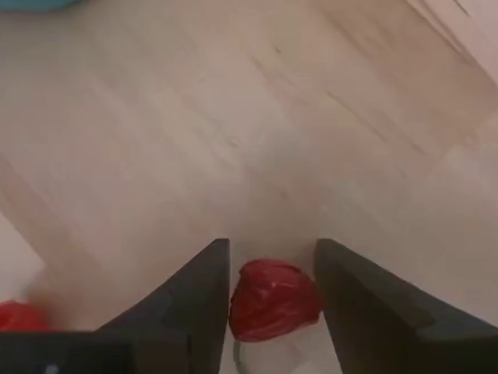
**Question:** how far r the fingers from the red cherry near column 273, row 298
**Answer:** Approximately 1.7 centimetres.

